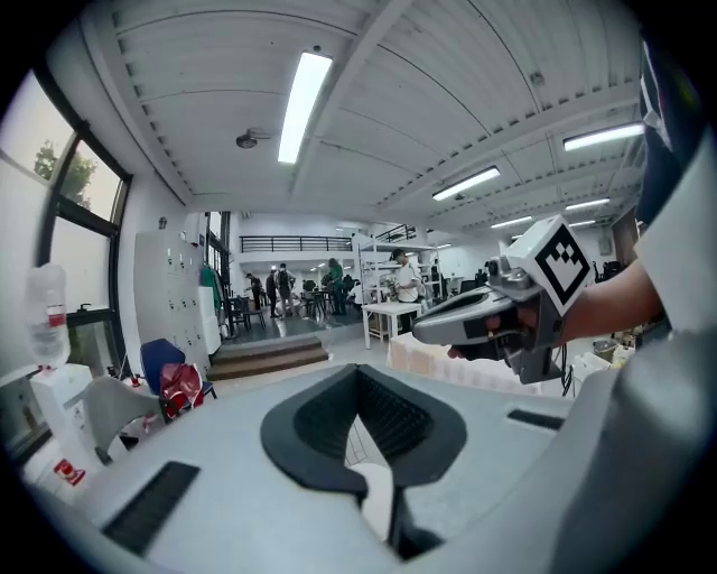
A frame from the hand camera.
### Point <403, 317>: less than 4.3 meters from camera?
yes

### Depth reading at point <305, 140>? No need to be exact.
1.5 meters, roughly.

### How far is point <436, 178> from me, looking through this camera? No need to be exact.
About 2.3 meters from the camera.

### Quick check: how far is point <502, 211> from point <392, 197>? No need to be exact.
About 3.6 meters.

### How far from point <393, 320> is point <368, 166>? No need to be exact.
My estimate is 2.3 meters.

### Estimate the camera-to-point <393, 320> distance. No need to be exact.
2.2 meters from the camera.

